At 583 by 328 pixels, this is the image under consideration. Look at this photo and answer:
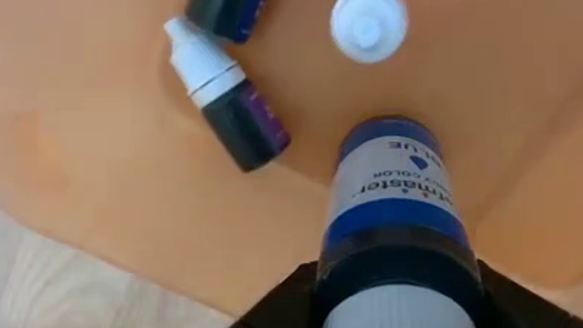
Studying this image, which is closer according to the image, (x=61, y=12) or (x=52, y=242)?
(x=61, y=12)

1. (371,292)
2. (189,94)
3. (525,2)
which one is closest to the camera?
(371,292)

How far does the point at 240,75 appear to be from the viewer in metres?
0.148

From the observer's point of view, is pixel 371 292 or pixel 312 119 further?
pixel 312 119

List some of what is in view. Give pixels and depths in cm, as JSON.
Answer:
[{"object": "blue-labelled bottle", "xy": [394, 201], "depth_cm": 9.3}]

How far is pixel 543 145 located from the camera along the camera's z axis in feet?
0.467

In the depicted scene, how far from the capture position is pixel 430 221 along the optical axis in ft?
0.285

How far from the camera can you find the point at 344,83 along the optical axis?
5.87 inches

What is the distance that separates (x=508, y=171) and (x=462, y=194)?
0.055 feet

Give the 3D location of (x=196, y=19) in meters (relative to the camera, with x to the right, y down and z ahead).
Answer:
(-0.027, -0.041, 0.140)

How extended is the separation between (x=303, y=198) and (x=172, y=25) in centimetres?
7.0

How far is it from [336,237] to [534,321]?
3.9 centimetres

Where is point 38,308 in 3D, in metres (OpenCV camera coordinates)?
(-0.113, 0.065, 0.217)

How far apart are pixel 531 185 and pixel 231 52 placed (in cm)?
10.8

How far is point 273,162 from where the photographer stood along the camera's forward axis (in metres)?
0.165

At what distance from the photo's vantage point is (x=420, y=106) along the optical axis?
147 mm

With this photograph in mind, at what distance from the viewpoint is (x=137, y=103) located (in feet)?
0.551

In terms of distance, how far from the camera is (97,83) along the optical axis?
168mm
